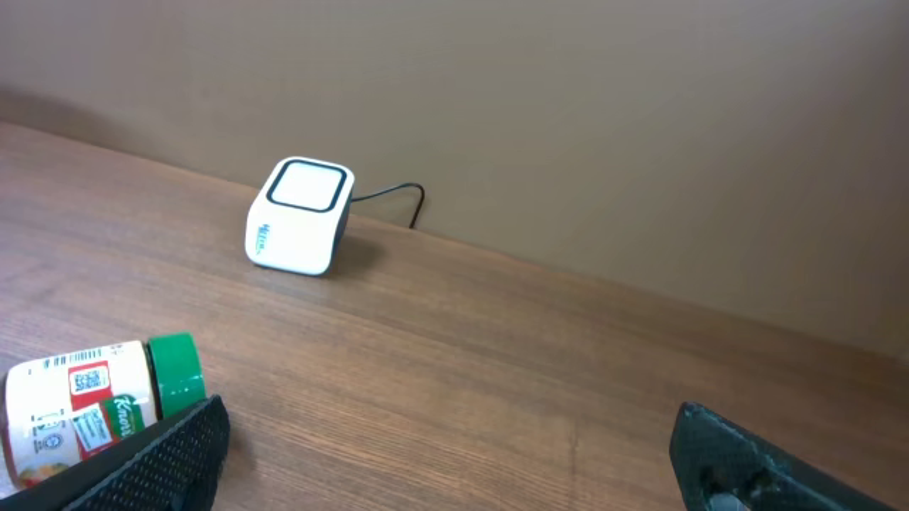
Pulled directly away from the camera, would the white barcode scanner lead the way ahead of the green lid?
yes

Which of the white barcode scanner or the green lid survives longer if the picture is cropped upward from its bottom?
the white barcode scanner

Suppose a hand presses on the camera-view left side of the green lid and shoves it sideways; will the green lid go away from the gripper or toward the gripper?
toward the gripper

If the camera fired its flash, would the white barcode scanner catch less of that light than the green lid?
yes

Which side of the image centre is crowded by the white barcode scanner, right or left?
left

